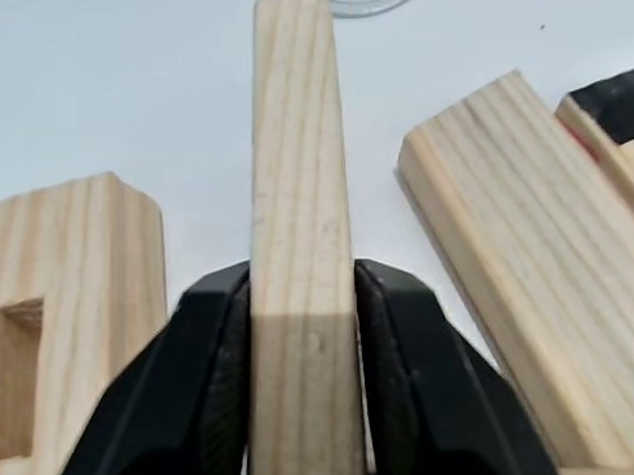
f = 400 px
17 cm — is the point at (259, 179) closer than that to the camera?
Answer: yes
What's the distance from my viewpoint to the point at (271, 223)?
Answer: ~9 cm
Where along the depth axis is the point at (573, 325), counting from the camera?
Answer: ~9 cm
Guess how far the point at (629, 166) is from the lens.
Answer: ~11 cm
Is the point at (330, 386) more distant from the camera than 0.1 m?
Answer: no
